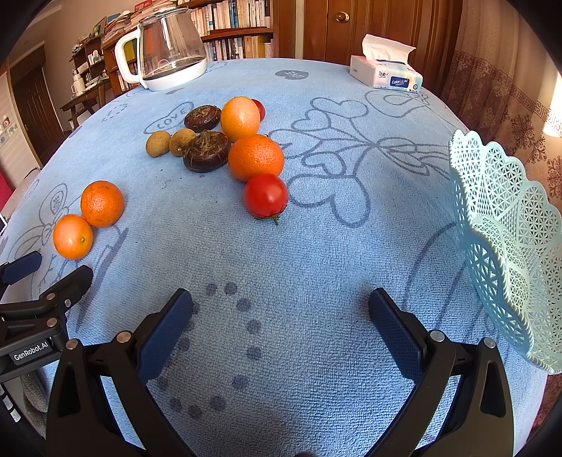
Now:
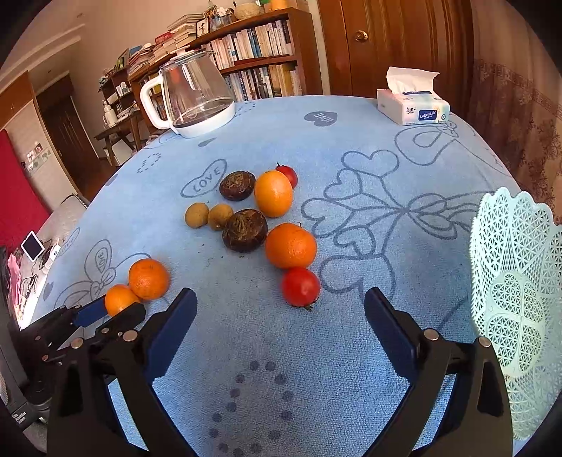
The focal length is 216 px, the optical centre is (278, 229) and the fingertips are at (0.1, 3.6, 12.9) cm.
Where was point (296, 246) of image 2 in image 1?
[262, 151]
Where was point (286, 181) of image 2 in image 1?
[254, 106]
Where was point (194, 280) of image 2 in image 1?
[148, 203]
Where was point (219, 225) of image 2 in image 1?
[181, 148]
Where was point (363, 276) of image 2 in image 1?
[334, 192]
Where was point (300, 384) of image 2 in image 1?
[269, 310]
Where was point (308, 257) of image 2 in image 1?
[275, 164]
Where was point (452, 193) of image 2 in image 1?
[422, 141]
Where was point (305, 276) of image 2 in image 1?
[271, 182]
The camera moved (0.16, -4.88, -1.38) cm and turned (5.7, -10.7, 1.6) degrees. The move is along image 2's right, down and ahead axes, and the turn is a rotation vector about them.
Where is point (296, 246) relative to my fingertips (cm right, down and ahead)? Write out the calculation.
In image 1: (262, 151)
Lens distortion: small
Corrected for the turn = (262, 151) rotated by (-5.7, 10.7, -1.6) degrees = (301, 174)
Parallax in y = 174 − 246 = -72 px
Pixels from centre = 174 − 229 = -55 px
Depth = (focal length × move down − pixels from centre × move ahead) ÷ parallax = (216 × (-4.88) − (-55) × (-1.38)) ÷ (-72) = (-1054.08 − 75.9) ÷ (-72) = -1129.98 ÷ (-72) = 15.7 cm
Right of the camera = (x − centre x) × depth ÷ focal length = (296 − 278) × 15.7 ÷ 216 = 1.3 cm
Down from the camera = (y − centre y) × depth ÷ focal length = (246 − 229) × 15.7 ÷ 216 = 1.2 cm
From the fingertips = (right, down, depth) − fingertips = (1.3, 1.2, 15.7) − (0.1, 3.6, 12.9) = (1.2, -2.4, 2.8) cm
Between the fingers? no
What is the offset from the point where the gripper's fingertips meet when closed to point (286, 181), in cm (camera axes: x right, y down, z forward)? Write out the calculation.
In image 1: (254, 106)
Lens distortion: too large to triangulate
Depth ≈ 19.7 cm
Right of the camera = (x − centre x) × depth ÷ focal length = (286 − 278) × 19.7 ÷ 216 = 0.7 cm
Down from the camera = (y − centre y) × depth ÷ focal length = (181 − 229) × 19.7 ÷ 216 = -4.4 cm
From the fingertips = (right, down, depth) − fingertips = (0.7, -4.4, 19.7) − (0.1, 3.6, 12.9) = (0.6, -8.0, 6.8) cm
Between the fingers? no
